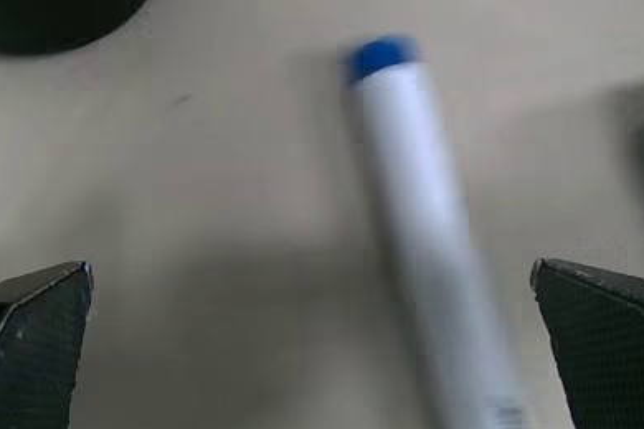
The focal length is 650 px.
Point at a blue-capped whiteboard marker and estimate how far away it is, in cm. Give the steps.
Pixel: (464, 350)
Opposite edges: (418, 343), (501, 321)
Size in the image = √((501 − 418)² + (343 − 321)²) = 86 px
Physical size ≈ 1.7 cm
Distance = focal length × physical size ÷ size in the image = 650 × 1.7 ÷ 86 = 12.8 cm
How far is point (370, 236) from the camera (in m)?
0.14
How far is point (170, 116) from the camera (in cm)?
14.5
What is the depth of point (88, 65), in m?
0.15
